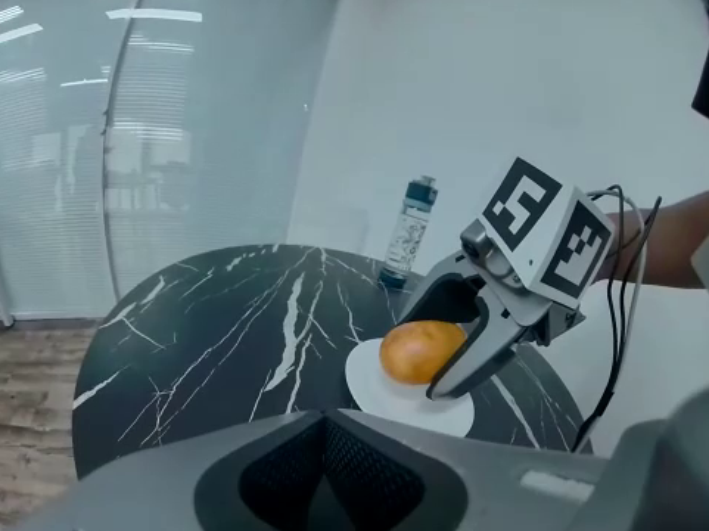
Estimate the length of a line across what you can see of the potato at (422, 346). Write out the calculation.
Real size ≈ 5.6 cm
Edge pixels: (422, 320), (422, 384)
Size in pixels = 384 − 320 = 64 px
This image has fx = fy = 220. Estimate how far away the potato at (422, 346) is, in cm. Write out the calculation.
Distance = focal length × real size ÷ size in pixels = 220 × 5.6 ÷ 64 = 19.2 cm
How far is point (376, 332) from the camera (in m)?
0.330
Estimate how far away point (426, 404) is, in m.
0.212
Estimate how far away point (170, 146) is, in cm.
89.9
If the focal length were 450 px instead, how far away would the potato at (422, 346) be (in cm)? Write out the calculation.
Distance = focal length × real size ÷ size in pixels = 450 × 5.6 ÷ 64 = 39.4 cm
